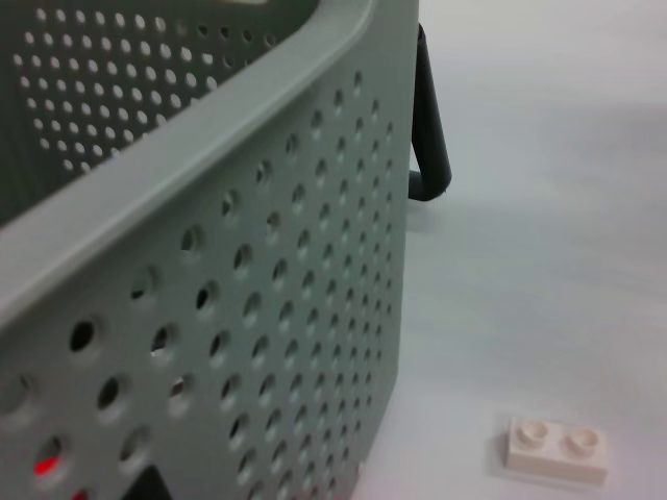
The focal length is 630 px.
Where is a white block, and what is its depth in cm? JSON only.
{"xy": [554, 451], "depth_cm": 21.1}
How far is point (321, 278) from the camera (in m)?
0.14
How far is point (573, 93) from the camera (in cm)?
45.0
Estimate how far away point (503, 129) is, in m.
0.41
